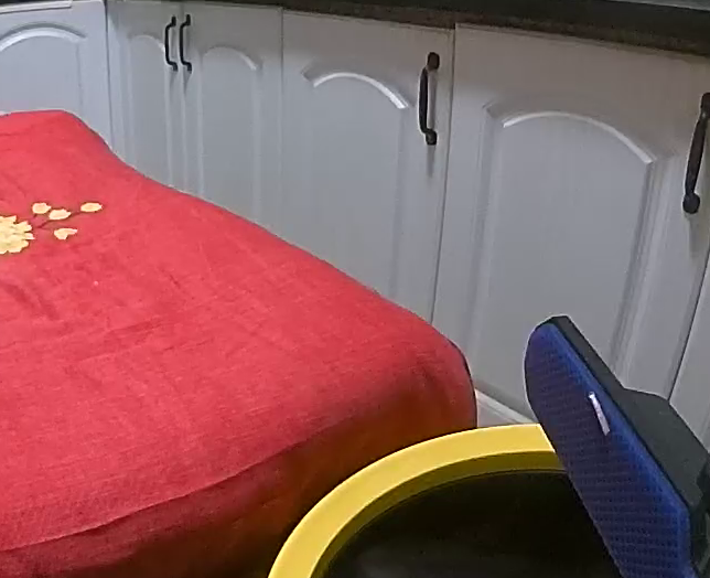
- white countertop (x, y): not visible
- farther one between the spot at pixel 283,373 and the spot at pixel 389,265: spot at pixel 389,265
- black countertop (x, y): 645,14
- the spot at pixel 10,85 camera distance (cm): 154.8
